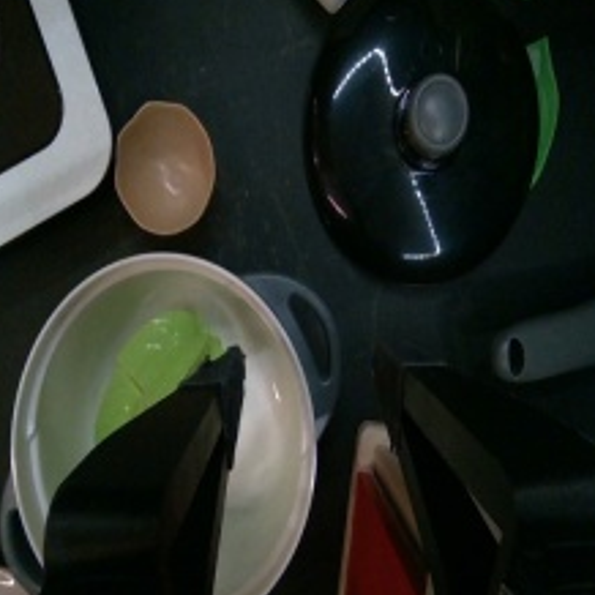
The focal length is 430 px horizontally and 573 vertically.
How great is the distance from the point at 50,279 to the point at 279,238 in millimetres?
119

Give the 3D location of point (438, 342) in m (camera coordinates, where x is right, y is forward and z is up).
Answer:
(0.075, 0.229, -0.018)

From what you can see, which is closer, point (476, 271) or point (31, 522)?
point (31, 522)

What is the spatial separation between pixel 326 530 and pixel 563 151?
0.652 ft

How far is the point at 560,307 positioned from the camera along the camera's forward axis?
233 mm

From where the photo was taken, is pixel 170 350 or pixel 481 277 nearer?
pixel 170 350

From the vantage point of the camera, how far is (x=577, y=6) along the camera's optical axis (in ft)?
0.77

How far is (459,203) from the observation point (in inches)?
8.71

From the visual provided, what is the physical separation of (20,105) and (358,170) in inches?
6.19

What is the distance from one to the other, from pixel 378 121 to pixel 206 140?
86 millimetres

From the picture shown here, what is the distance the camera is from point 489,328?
23.1 centimetres

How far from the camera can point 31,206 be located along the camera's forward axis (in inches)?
7.28

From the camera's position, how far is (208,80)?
223mm

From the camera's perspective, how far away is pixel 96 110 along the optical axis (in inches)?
7.30

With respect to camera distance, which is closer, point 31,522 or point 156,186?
point 31,522

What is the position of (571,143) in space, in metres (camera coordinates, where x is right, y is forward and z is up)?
(0.148, 0.235, 0.062)

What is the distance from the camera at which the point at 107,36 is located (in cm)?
21.9

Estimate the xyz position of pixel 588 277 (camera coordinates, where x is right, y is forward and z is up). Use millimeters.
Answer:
(157, 234, 8)

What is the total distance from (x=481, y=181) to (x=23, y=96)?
8.61 inches

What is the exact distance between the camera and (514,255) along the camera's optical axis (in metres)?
0.23

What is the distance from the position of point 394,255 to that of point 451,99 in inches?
2.37
